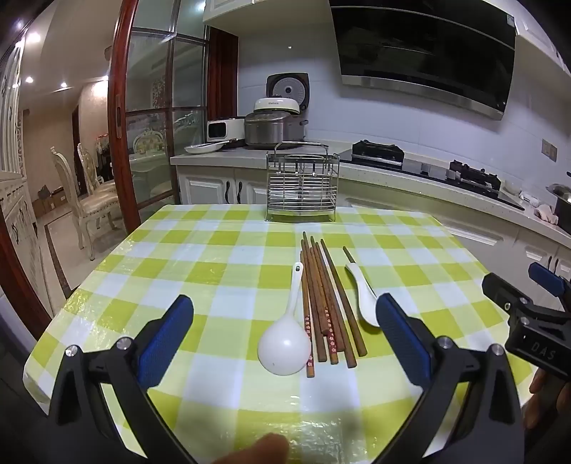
Input: What's the depth to the large white ladle-like spoon near (x=286, y=343)?
Output: approx. 20.1 cm
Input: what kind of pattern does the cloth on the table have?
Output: it has a checked pattern of yellow-green and white.
Input: Which is at less depth: the rice cooker near (x=275, y=125) or the smaller white soup spoon near (x=364, y=296)?
Output: the smaller white soup spoon
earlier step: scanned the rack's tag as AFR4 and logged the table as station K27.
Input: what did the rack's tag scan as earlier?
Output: the rack's tag scanned as AFR4.
Input: What's the distance from my viewpoint to the surface at (x=256, y=99)?
Output: approx. 122.9 cm
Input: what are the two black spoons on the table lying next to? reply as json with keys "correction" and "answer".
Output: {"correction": "the two spoons are white, not black", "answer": "a bunch of chopsticks"}
Input: Determine the distance from the surface at (x=458, y=286) to the green-checked tablecloth near (x=214, y=257).
Output: approx. 43.6 cm
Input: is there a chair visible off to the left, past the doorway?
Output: yes, there's a pale chair over there.
